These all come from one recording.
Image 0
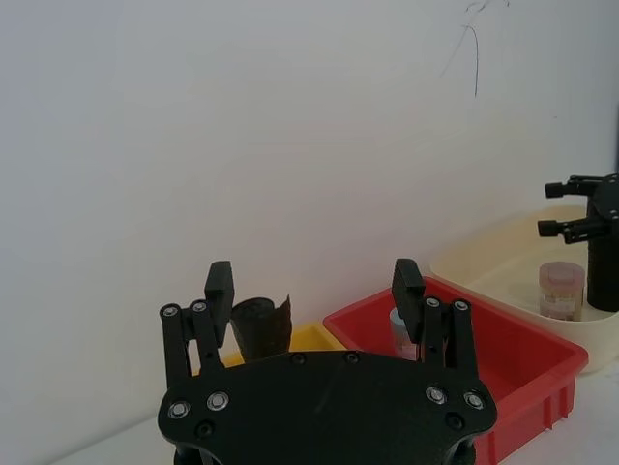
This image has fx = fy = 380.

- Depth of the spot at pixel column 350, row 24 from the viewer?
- 51.8 cm
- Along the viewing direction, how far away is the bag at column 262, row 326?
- 36.1 cm
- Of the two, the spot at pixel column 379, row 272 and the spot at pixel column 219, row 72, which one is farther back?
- the spot at pixel column 379, row 272
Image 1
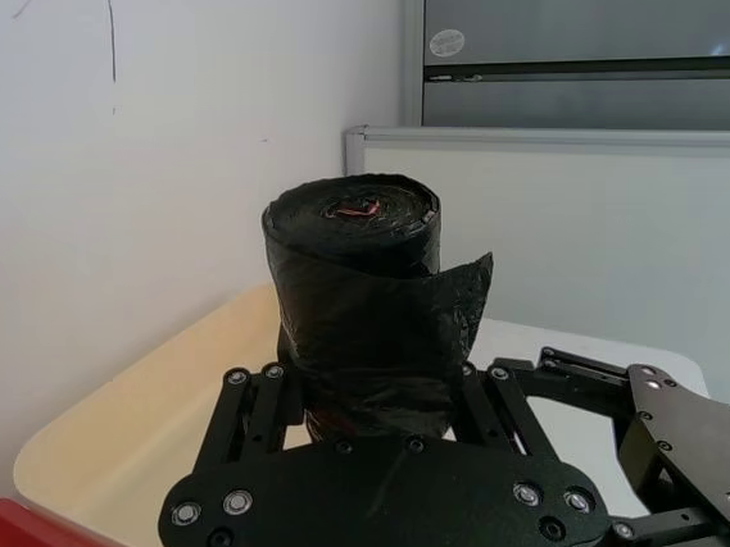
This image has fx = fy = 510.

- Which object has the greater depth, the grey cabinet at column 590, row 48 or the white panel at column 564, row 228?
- the grey cabinet
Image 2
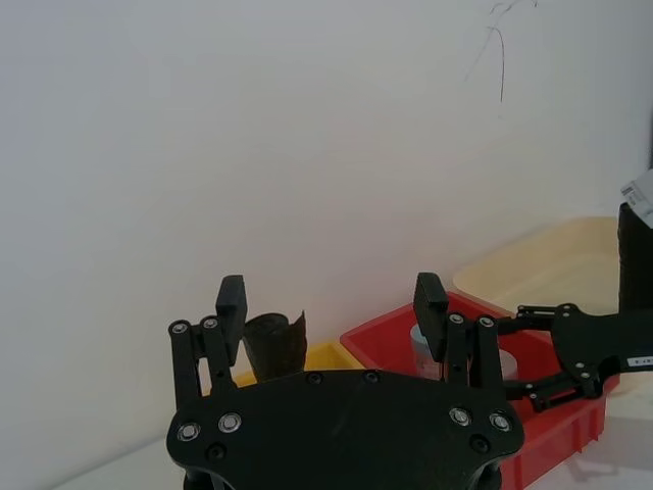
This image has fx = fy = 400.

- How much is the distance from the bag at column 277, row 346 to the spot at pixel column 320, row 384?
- 25.8 cm
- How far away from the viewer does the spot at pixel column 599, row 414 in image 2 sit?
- 37.0 cm
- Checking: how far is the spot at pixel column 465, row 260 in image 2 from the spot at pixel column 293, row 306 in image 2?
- 31.5 cm
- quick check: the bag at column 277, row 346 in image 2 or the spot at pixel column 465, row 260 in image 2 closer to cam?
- the bag at column 277, row 346 in image 2
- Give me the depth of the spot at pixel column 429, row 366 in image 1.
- 13.8 cm
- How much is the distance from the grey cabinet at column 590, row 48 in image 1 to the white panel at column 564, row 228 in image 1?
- 42.9 cm
